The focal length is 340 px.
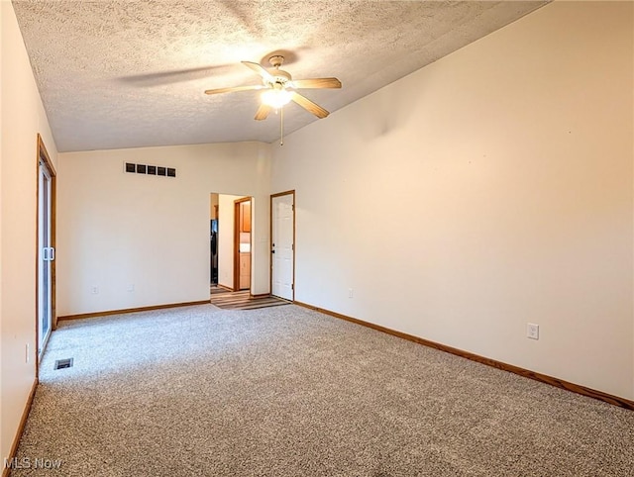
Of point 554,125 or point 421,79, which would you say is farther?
point 421,79

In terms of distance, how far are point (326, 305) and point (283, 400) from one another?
2.85 m

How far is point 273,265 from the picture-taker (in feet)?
22.0

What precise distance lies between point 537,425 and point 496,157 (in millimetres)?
2172

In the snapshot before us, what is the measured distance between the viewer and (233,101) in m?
3.94

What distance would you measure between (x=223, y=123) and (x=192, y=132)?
20.0 inches

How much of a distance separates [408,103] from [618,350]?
3009mm

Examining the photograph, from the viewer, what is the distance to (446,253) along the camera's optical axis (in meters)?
3.57

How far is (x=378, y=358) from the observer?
3312 mm

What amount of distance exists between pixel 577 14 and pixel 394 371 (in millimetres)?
3177

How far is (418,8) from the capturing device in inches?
102

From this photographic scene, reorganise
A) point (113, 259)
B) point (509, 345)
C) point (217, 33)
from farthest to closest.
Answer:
point (113, 259) → point (509, 345) → point (217, 33)

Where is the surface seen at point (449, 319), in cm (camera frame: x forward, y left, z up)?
(354, -136, -83)

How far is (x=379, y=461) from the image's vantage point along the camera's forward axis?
1779mm

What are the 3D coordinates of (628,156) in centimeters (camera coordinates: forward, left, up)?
(240, -217, 57)

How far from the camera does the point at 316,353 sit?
344 cm

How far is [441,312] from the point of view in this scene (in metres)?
3.61

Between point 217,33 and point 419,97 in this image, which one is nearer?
point 217,33

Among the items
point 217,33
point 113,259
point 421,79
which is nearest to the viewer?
point 217,33

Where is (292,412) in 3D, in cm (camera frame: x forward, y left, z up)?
(227, 16, -115)

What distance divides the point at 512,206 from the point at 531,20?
1.56 meters

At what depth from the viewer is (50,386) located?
2.64 m

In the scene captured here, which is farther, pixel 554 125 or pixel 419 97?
pixel 419 97
